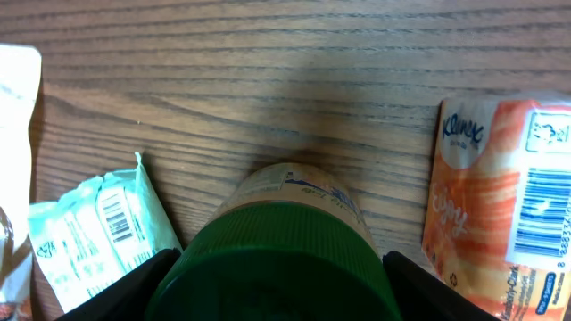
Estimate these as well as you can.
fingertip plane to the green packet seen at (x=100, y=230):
2 inches
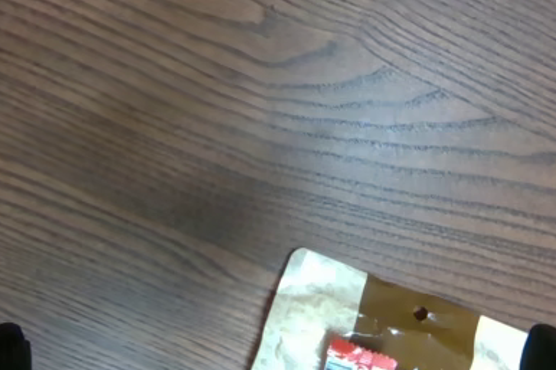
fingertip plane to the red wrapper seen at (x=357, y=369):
4 inches
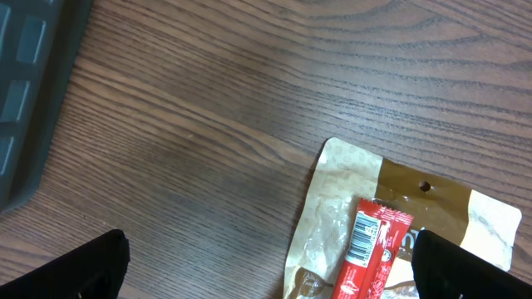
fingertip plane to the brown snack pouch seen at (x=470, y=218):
3 inches
